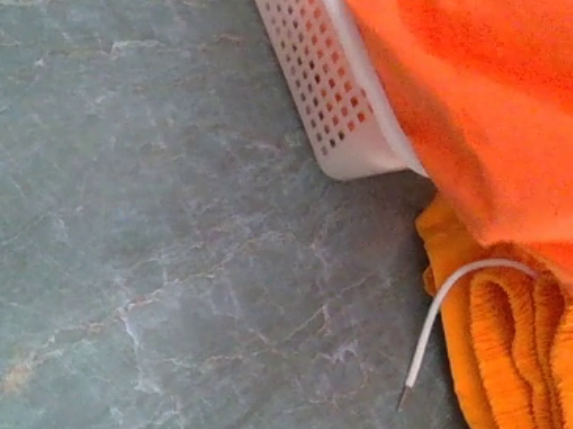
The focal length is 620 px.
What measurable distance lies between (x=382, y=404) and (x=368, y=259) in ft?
0.340

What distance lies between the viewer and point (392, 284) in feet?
1.497

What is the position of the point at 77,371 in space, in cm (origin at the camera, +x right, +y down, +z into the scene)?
(-10.5, 7.9, 30.7)

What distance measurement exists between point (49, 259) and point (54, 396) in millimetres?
70

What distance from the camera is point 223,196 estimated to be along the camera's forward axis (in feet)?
1.300

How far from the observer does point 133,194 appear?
0.360 m

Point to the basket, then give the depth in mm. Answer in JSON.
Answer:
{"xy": [298, 14], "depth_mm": 413}

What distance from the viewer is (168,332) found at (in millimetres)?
343

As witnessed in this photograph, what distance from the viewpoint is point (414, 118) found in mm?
344

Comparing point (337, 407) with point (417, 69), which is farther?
point (337, 407)

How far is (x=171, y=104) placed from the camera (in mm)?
399

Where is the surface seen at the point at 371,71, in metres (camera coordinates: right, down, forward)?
(0.049, -0.082, 0.354)

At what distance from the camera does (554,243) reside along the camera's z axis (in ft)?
0.996

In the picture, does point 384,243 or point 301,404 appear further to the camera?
point 384,243

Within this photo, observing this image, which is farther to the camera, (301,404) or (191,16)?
(191,16)

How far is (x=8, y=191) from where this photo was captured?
320 millimetres

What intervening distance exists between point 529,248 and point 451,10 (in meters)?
0.135

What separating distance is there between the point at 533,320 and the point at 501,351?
0.032 metres
